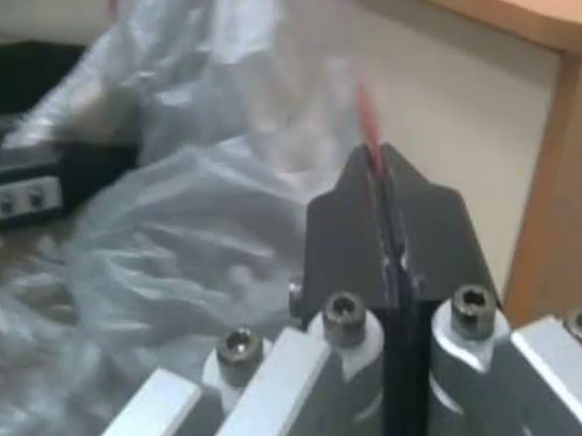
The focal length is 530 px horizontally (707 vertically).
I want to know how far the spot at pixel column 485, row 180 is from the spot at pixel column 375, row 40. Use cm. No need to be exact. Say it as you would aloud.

Twelve centimetres

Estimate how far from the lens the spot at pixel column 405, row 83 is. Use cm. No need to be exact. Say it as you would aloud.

Thirty-eight centimetres

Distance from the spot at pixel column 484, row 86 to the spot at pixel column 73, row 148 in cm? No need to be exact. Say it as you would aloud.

Twenty-five centimetres

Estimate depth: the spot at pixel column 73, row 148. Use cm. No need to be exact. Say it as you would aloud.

Twenty centimetres

